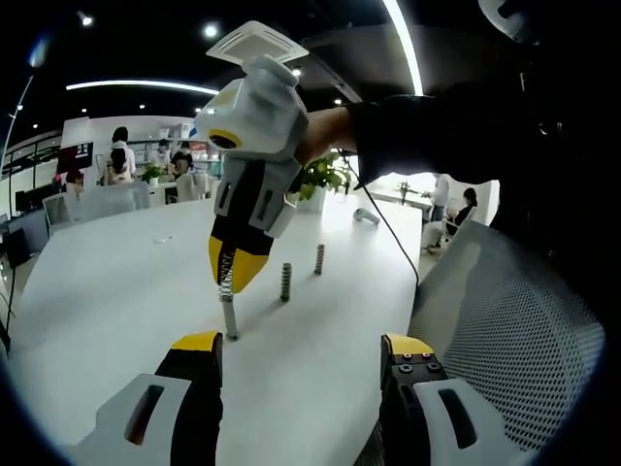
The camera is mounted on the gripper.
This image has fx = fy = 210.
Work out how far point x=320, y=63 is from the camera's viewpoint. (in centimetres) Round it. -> 250 centimetres.
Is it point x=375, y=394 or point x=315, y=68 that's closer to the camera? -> Point x=375, y=394.
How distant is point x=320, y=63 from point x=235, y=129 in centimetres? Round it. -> 376 centimetres.
